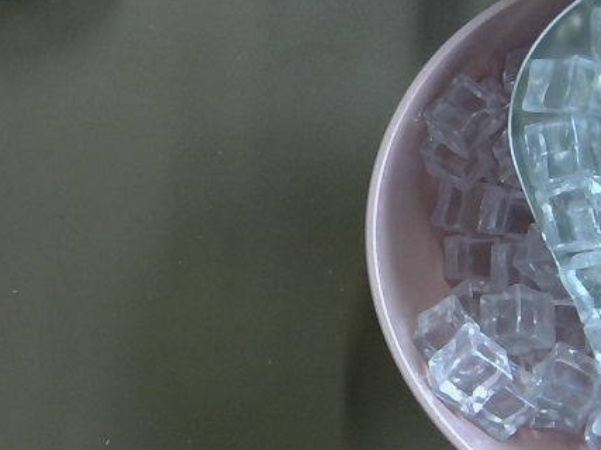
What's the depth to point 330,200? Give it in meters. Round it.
0.33 meters.
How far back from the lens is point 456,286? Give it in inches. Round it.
12 inches.
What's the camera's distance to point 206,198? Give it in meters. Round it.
0.33 meters.
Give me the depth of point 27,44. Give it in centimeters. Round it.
35 centimeters.
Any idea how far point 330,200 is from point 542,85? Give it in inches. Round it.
5 inches.
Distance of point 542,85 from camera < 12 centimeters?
No.
